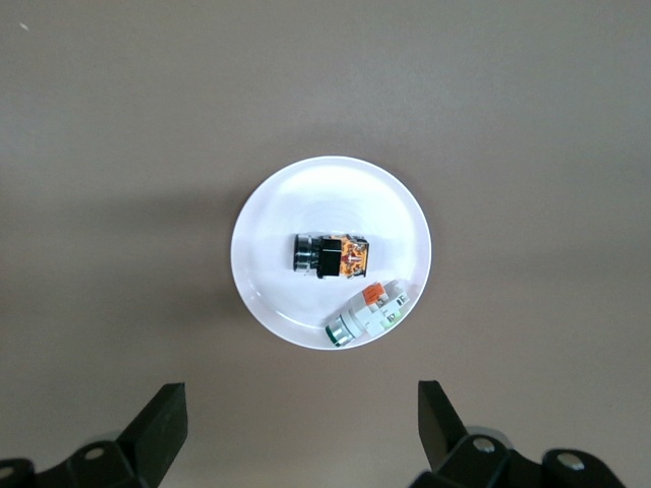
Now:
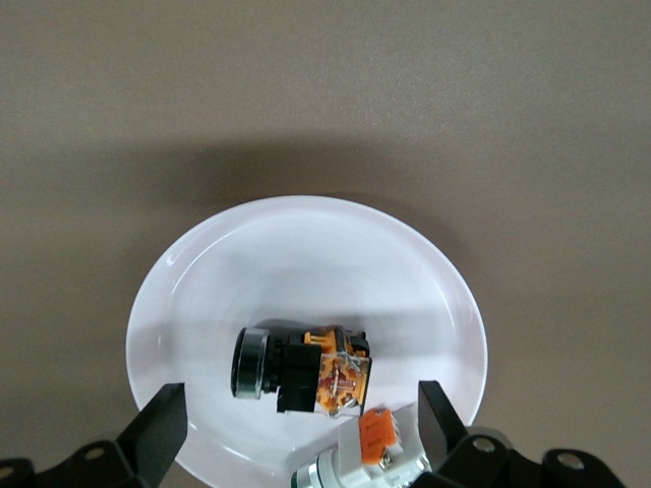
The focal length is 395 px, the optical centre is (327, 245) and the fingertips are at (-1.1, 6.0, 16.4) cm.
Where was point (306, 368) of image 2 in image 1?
[333, 252]
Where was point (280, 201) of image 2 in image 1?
[315, 160]
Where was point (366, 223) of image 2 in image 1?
[365, 172]
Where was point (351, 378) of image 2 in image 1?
[358, 255]
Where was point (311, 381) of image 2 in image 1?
[337, 258]
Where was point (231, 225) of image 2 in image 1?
[286, 176]
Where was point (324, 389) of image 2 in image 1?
[344, 263]
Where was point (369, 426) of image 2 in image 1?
[369, 291]
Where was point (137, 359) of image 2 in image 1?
[236, 257]
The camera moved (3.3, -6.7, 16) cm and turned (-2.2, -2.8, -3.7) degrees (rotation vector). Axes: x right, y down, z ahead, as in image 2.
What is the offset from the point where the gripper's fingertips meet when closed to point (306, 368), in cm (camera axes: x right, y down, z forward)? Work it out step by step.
Match in image 1: (333, 252)
Lens distortion: small
Without the rotation = (333, 252) rotated by (2.2, 2.8, 3.7) degrees = (352, 238)
Parallax in y = 238 − 368 = -130 px
Pixels from centre = 238 − 245 = -7 px
Depth = (focal length × move down − pixels from centre × move ahead) / parallax = (395 × (-6.7) − (-7) × 16) / (-130) = (-2646.5 − (-112)) / (-130) = -2534.5 / (-130) = 19.5 cm
Right of the camera = (x − centre x) × depth / focal length = (306 − 327) × 19.5 / 395 = -1.0 cm
Down from the camera = (y − centre y) × depth / focal length = (368 − 245) × 19.5 / 395 = 6.1 cm
Offset = (right, down, depth) − fingertips = (-1.0, 6.1, 19.5) − (-1.1, 6.0, 16.4) = (0.1, 0.1, 3.1) cm
Would the fingertips close on that exact spot? no
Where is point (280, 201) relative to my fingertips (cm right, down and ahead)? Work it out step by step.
Match in image 1: (315, 160)
Lens distortion: small
Without the rotation = (315, 160) rotated by (2.2, 2.8, 3.7) degrees = (340, 144)
Parallax in x = 340 − 280 = 60 px
Pixels from centre = 340 − 327 = 13 px
Depth = (focal length × move right − pixels from centre × move ahead) / parallax = (395 × 3.3 − 13 × 16) / 60 = (1303.5 − 208) / 60 = 1095.5 / 60 = 18.3 cm
Right of the camera = (x − centre x) × depth / focal length = (280 − 327) × 18.3 / 395 = -2.2 cm
Down from the camera = (y − centre y) × depth / focal length = (201 − 245) × 18.3 / 395 = -2.0 cm
Offset = (right, down, depth) − fingertips = (-2.2, -2.0, 18.3) − (-1.1, 6.0, 16.4) = (-1.1, -8.0, 1.9) cm
Would the fingertips close on that exact spot? no
